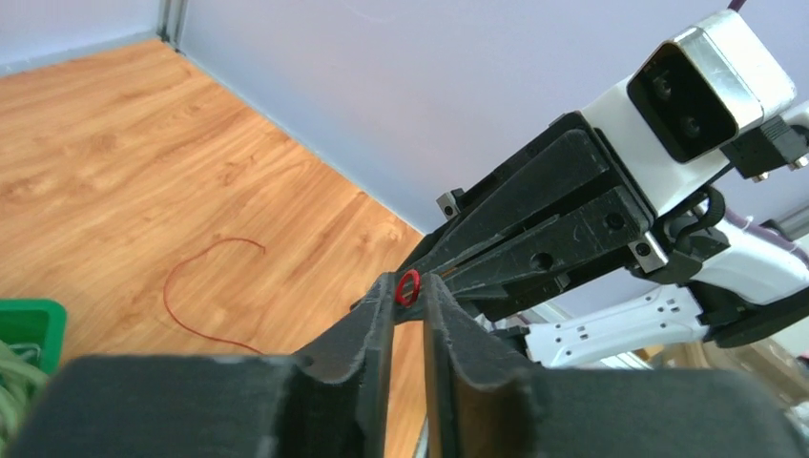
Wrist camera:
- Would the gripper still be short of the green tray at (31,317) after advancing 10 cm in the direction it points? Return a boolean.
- false
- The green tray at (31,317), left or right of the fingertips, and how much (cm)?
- 32.4 cm to the left, roughly.
